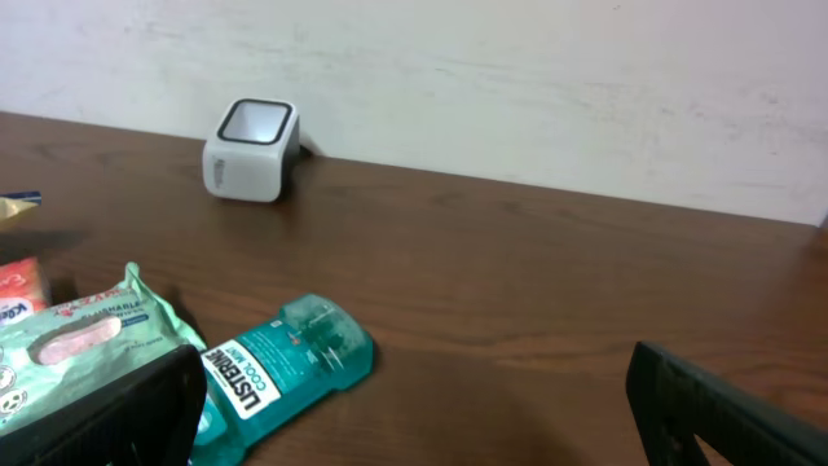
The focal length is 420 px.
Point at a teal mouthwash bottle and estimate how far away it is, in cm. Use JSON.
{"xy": [300, 357], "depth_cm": 26.3}
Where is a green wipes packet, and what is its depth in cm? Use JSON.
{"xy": [91, 338], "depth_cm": 25.1}
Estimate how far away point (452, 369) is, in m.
0.308
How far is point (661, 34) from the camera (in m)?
0.503
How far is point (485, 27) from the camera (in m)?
0.515
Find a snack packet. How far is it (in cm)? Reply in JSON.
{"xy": [23, 302], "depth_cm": 27.2}
